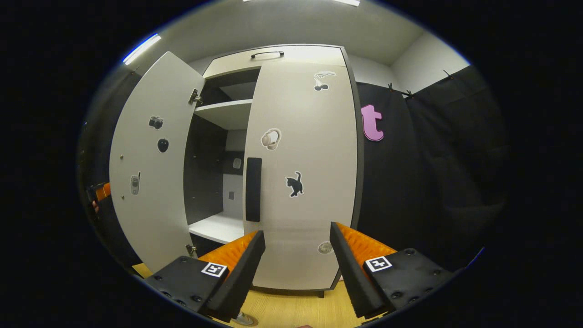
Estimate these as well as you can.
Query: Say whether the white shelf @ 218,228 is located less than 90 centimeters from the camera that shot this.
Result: yes
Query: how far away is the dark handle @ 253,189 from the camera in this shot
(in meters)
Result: 0.275 meters
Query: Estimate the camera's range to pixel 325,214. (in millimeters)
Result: 302 millimeters
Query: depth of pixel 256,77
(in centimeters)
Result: 43.2 centimeters
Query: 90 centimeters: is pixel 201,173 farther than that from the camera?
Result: no
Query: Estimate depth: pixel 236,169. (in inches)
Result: 27.4 inches
